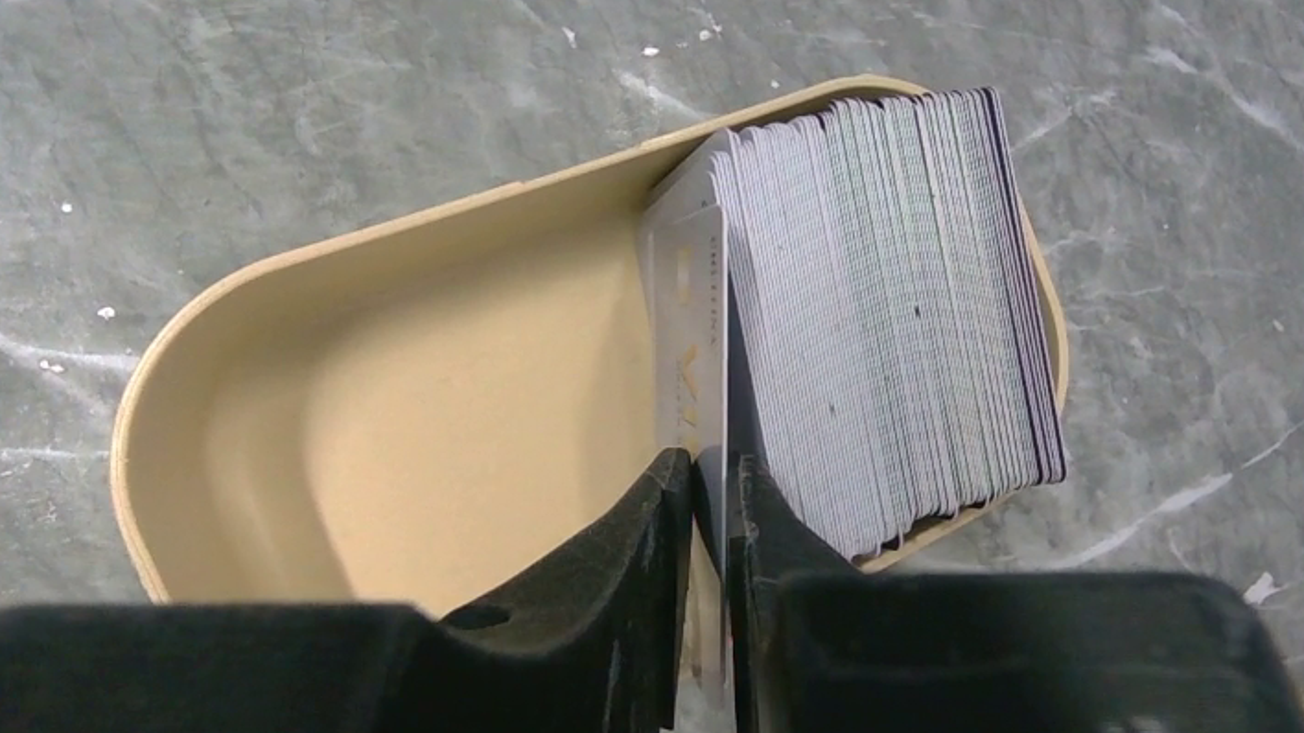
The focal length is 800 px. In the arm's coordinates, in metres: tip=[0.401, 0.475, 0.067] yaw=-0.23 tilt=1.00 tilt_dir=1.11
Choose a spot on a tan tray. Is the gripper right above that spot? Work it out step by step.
Tan tray: pixel (389, 409)
Spot straight below the gripper: (646, 462)
Error right in the picture ≈ -0.060 m
Error up in the picture ≈ 0.012 m
Picture right, in the arm's axes = (cos(yaw), sin(yaw)) = (cos(-0.23), sin(-0.23)) = (0.974, -0.228)
Picture up, in the arm's axes = (-sin(yaw), cos(yaw)) = (0.228, 0.974)
Move = error right * picture right + error up * picture up = -0.060 * (0.974, -0.228) + 0.012 * (0.228, 0.974) = (-0.056, 0.025) m
New position = tip + move = (0.401, 0.475) + (-0.056, 0.025) = (0.345, 0.500) m
Length of the move = sqrt((-0.056)^2 + 0.025^2) = 0.061 m
Lined up (within 0.02 m)? 0.061 >= 0.02, so no
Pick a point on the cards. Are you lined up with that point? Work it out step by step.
Cards: pixel (886, 319)
Spot straight below the gripper: (646, 462)
Error right in the picture ≈ 0.034 m
Error up in the picture ≈ 0.029 m
Picture right, in the arm's axes = (cos(yaw), sin(yaw)) = (cos(-0.23), sin(-0.23)) = (0.974, -0.228)
Picture up, in the arm's axes = (-sin(yaw), cos(yaw)) = (0.228, 0.974)
Move = error right * picture right + error up * picture up = 0.034 * (0.974, -0.228) + 0.029 * (0.228, 0.974) = (0.040, 0.020) m
New position = tip + move = (0.401, 0.475) + (0.040, 0.020) = (0.441, 0.495) m
Length of the move = sqrt(0.040^2 + 0.020^2) = 0.045 m
Lined up (within 0.02 m)? 0.045 >= 0.02, so no
